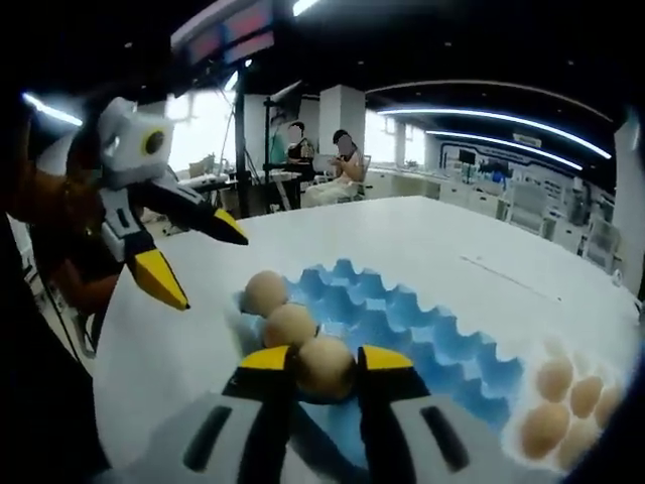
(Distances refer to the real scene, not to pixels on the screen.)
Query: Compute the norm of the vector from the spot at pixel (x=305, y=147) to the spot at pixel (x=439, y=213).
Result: 2.38 m.
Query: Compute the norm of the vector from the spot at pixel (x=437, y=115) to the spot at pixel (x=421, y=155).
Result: 1.50 m.
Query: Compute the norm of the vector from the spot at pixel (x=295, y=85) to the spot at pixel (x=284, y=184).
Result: 1.02 m.
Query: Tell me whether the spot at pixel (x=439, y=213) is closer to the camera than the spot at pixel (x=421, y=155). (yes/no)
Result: Yes.
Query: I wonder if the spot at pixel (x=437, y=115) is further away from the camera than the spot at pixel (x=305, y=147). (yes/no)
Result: Yes.
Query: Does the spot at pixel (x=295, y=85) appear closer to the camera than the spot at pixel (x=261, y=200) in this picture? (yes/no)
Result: Yes.
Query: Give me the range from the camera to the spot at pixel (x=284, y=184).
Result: 2.08 m.
